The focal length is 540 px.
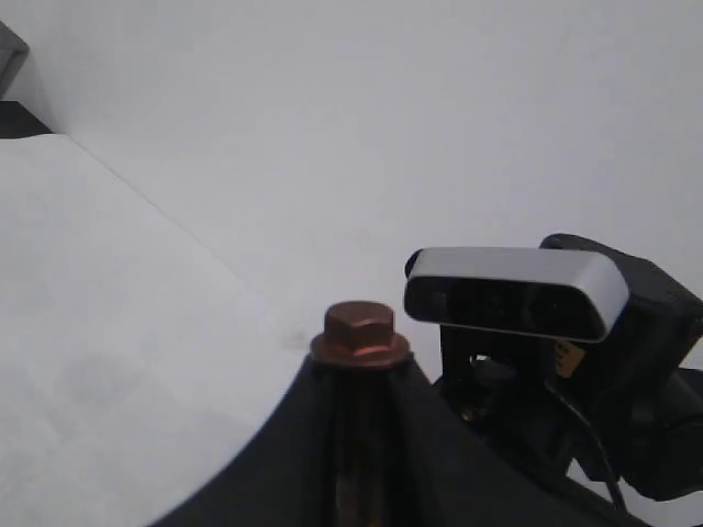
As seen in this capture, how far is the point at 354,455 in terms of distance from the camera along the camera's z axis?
10.4cm

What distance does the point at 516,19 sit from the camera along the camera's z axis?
466 millimetres

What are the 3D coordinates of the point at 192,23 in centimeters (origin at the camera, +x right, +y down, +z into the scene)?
(-15.7, -21.4, 53.9)

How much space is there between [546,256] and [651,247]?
36.8 centimetres

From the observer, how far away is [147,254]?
0.572 meters

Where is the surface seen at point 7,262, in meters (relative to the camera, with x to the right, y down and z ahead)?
(-0.281, 0.019, 0.446)

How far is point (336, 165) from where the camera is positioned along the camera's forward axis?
554 millimetres

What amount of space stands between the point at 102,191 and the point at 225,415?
28.4 cm

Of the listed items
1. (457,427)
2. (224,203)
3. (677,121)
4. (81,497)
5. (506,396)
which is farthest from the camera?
(224,203)

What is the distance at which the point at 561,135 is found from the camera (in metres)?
0.493

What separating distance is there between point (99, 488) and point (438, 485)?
37.1 cm

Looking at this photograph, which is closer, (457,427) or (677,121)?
(457,427)

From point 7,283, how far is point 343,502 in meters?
0.423

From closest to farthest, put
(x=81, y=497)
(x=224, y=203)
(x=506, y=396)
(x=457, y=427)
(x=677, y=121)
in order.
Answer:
(x=457, y=427), (x=506, y=396), (x=81, y=497), (x=677, y=121), (x=224, y=203)

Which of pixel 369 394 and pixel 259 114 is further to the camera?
pixel 259 114

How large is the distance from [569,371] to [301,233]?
0.392 m

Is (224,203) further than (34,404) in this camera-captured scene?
Yes

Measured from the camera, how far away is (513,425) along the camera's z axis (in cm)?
19.4

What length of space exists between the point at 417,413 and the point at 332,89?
1.555 ft

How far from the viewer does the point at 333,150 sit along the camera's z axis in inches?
21.65

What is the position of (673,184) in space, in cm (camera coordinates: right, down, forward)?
(28.3, -4.9, 48.2)

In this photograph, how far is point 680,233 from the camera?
0.496 meters

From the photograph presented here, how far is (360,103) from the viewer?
0.526 metres
